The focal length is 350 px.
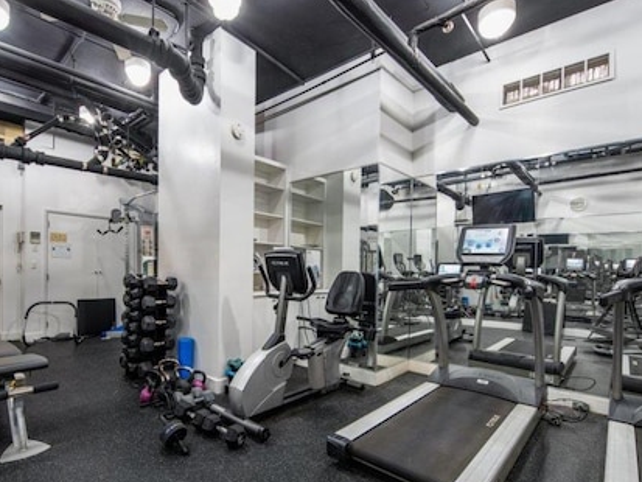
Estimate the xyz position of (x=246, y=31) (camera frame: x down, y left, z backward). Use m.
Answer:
(-2.30, 0.90, -4.12)

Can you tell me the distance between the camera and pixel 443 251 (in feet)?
17.7

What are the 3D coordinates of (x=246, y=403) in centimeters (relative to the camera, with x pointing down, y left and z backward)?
(128, 61, -260)

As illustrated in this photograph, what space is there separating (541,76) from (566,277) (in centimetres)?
251

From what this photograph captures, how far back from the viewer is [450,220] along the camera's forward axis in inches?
214

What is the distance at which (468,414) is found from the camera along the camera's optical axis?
2.68m

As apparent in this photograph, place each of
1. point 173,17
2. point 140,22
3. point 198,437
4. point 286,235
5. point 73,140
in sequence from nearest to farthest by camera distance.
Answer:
point 198,437, point 140,22, point 173,17, point 286,235, point 73,140

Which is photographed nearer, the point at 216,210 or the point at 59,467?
the point at 59,467

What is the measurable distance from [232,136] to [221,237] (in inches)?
42.6

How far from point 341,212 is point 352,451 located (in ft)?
10.6

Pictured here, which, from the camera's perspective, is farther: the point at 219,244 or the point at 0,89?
the point at 0,89

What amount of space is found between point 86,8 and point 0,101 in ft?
13.4

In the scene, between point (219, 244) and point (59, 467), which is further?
point (219, 244)

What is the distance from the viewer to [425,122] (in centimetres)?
533

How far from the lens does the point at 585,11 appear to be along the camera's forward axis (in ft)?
14.5

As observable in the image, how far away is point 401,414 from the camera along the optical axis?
104 inches

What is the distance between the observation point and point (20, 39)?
395cm

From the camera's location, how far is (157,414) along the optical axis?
276cm

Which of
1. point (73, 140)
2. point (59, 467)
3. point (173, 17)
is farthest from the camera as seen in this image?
point (73, 140)

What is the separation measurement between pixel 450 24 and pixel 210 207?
2851mm

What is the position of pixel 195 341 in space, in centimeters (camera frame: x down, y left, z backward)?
(113, 144, -368)

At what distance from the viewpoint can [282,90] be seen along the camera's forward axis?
18.0 ft

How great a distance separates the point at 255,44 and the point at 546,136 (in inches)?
134
